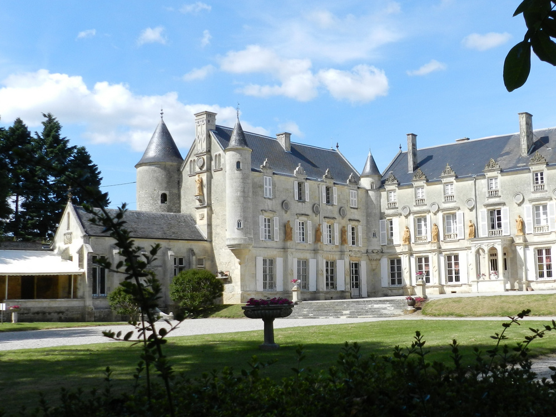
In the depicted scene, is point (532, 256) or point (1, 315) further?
point (532, 256)

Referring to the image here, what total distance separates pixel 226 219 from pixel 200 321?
8879 mm

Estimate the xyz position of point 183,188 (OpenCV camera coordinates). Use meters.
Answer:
(-5.54, -1.15, 37.32)

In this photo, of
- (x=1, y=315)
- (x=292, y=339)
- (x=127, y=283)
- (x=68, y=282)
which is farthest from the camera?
(x=68, y=282)

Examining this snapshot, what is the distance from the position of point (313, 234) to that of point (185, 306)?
32.7 metres

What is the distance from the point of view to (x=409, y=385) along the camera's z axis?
433 centimetres

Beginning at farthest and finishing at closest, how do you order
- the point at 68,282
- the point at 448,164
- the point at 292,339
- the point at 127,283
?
the point at 448,164 → the point at 68,282 → the point at 292,339 → the point at 127,283

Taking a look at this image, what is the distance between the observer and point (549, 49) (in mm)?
3011

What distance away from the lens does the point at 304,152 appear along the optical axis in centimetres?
3996

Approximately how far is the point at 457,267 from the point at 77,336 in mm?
24445

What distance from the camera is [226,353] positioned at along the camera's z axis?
36.0 feet

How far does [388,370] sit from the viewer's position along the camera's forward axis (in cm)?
659

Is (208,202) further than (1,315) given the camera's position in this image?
Yes

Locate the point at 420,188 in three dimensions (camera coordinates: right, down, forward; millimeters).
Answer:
(8858, -1262, 38325)

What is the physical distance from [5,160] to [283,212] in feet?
65.0

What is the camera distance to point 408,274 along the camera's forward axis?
38.0 meters

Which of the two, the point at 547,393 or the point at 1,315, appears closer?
the point at 547,393

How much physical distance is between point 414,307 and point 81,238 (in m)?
16.4

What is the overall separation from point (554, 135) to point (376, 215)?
11753mm

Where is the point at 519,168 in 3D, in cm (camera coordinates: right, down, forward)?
(1368, -226, 3457)

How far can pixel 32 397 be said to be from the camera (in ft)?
23.2

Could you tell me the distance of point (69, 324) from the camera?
83.4 feet

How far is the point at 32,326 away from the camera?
23.7m
